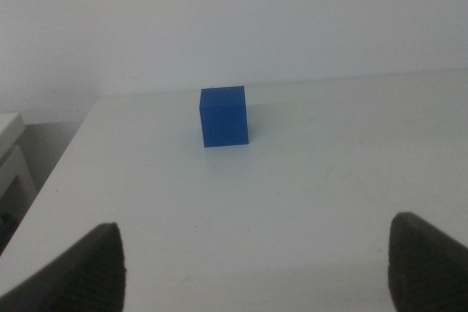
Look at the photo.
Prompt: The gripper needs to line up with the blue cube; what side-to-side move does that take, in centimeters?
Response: About 2.7 cm to the left, I think.

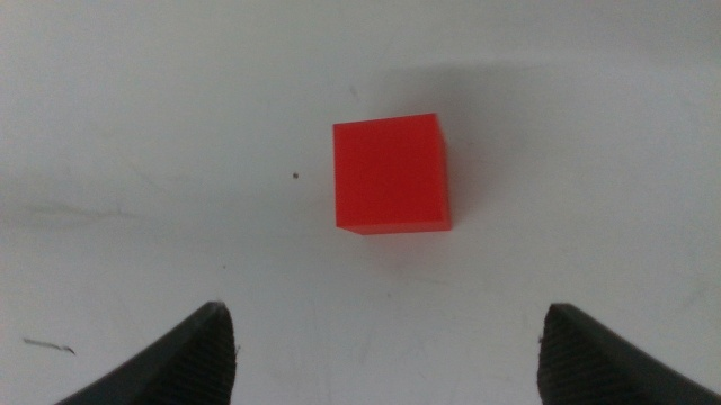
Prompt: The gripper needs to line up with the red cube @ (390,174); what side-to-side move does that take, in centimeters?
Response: About 0.6 cm to the right, I think.

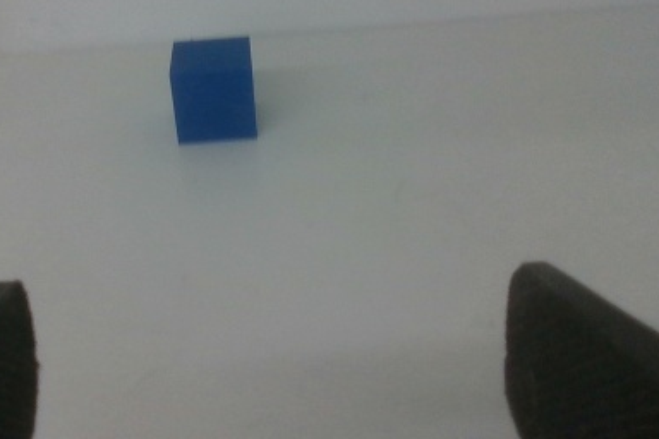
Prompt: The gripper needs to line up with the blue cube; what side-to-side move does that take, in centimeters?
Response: About 2.5 cm to the left, I think.

